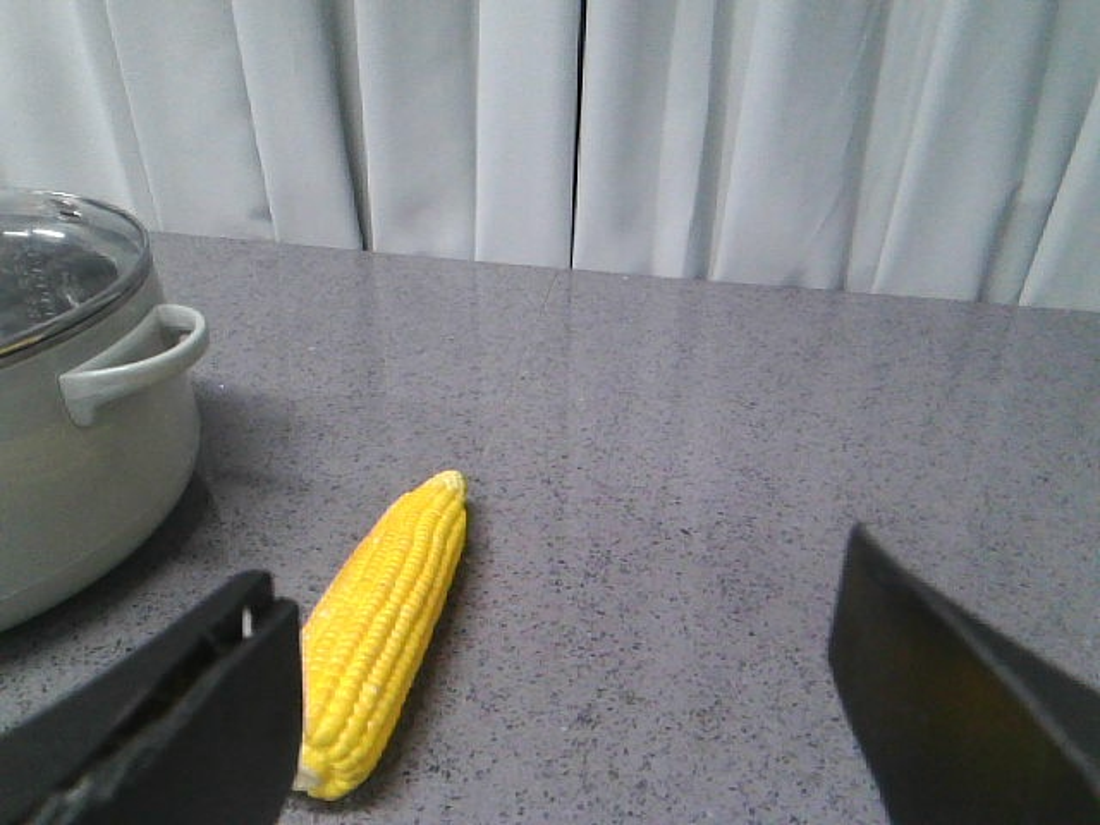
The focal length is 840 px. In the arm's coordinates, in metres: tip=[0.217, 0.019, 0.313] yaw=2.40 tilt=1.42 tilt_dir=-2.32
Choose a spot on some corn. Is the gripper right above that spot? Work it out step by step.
Corn: at (368, 628)
Spot straight below the gripper: below the image
Error right in the image ≈ -0.074 m
Error up in the image ≈ 0.159 m
Image right, in the arm's axes = (cos(yaw), sin(yaw)) = (cos(2.40), sin(2.40)) = (-0.737, 0.675)
Image up, in the arm's axes = (-sin(yaw), cos(yaw)) = (-0.675, -0.737)
Move = error right · image right + error up · image up = -0.074 · (-0.737, 0.675) + 0.159 · (-0.675, -0.737) = (-0.053, -0.167) m
Target = tip + move = (0.217, 0.019) + (-0.053, -0.167) = (0.164, -0.148) m
Length of the move = √((-0.053)² + (-0.167)²) = 0.175 m
Lined up (within 0.02 m)? 0.175 ≥ 0.02, so no
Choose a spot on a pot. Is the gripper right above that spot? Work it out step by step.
Pot: at (97, 399)
Spot straight below the gripper: below the image
Error right in the image ≈ -0.186 m
Error up in the image ≈ 0.216 m
Image right, in the arm's axes = (cos(yaw), sin(yaw)) = (cos(2.40), sin(2.40)) = (-0.737, 0.675)
Image up, in the arm's axes = (-sin(yaw), cos(yaw)) = (-0.675, -0.737)
Move = error right · image right + error up · image up = -0.186 · (-0.737, 0.675) + 0.216 · (-0.675, -0.737) = (-0.009, -0.285) m
Target = tip + move = (0.217, 0.019) + (-0.009, -0.285) = (0.208, -0.266) m
Length of the move = √((-0.009)² + (-0.285)²) = 0.285 m
Lined up (within 0.02 m)? 0.285 ≥ 0.02, so no
